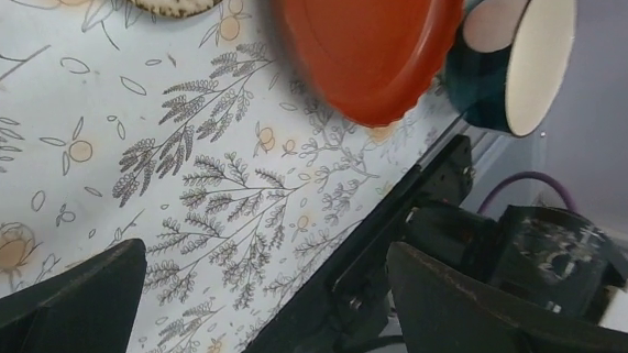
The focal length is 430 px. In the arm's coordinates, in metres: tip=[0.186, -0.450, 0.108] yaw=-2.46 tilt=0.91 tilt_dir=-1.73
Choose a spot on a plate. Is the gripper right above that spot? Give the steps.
Plate: pixel (370, 2)
Where the gripper would land: (152, 199)
Offset right in the image ≈ 0.145 m
Offset up in the image ≈ 0.095 m
Image right, in the arm's axes = (cos(yaw), sin(yaw)) = (cos(-2.46), sin(-2.46)) = (-0.777, -0.630)
Image up, in the arm's axes = (-sin(yaw), cos(yaw)) = (0.630, -0.777)
Move = offset right × image right + offset up × image up = 0.145 × (-0.777, -0.630) + 0.095 × (0.630, -0.777) = (-0.053, -0.165) m
Goal = tip + move = (0.186, -0.450) + (-0.053, -0.165) = (0.133, -0.615) m
Distance to move = √((-0.053)² + (-0.165)²) = 0.173 m
Lined up (within 0.02 m)? 0.173 ≥ 0.02, so no
